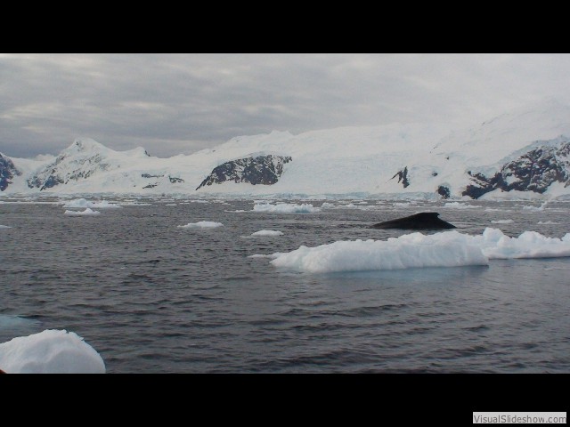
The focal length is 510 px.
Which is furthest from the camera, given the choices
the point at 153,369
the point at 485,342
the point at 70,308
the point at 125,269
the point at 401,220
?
the point at 401,220

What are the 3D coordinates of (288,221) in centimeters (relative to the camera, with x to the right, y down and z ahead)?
(26, 70, 4247)

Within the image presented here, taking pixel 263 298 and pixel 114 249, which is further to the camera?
pixel 114 249

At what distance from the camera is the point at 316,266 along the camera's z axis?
16688 millimetres

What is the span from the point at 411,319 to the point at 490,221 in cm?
3442

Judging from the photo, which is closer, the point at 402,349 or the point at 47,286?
the point at 402,349

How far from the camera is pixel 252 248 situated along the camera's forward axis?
2356cm

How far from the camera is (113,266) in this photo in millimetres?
19062

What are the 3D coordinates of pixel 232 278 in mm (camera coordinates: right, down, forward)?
(-1651, 2039, 15945)

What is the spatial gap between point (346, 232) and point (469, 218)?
20.7 metres

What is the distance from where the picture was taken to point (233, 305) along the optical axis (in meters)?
12.3

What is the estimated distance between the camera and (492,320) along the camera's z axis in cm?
1088

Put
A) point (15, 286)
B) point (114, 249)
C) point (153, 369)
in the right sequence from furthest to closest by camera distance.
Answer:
point (114, 249)
point (15, 286)
point (153, 369)

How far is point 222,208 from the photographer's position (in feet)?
235

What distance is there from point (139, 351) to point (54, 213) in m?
55.0

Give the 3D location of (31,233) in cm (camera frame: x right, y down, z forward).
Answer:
(-1574, 124, 3180)

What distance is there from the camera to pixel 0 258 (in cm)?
2086

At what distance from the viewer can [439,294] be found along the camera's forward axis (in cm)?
1341

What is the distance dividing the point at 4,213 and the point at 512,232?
171ft

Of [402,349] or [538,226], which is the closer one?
[402,349]

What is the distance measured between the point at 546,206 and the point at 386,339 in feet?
237

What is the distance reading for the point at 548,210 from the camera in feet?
202

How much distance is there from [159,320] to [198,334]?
1.45 meters
